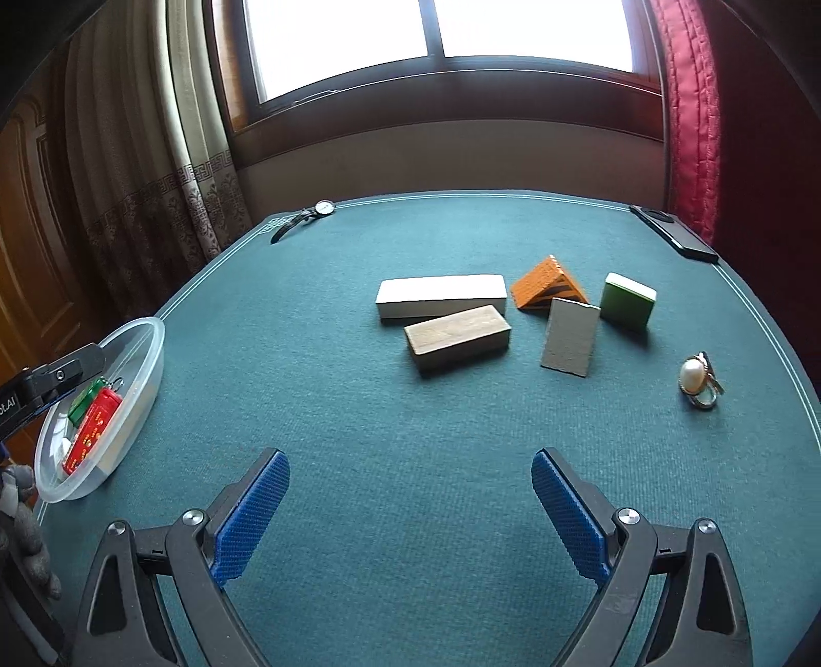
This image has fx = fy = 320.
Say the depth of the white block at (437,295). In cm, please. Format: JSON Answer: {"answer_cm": 21.5}
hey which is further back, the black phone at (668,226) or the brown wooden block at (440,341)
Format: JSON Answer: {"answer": "black phone"}
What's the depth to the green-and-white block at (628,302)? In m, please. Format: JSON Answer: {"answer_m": 0.178}
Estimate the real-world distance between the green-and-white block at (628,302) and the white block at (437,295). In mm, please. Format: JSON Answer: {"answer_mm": 137}
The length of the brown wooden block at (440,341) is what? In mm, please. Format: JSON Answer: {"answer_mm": 62}
